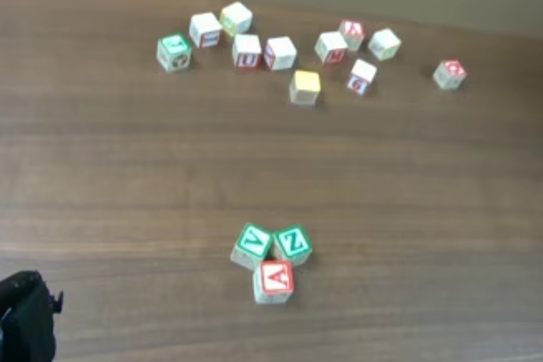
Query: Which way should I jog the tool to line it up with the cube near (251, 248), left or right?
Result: Left
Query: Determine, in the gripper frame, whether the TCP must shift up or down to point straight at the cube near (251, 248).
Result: Down
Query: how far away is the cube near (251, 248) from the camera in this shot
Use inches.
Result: 20.1 in
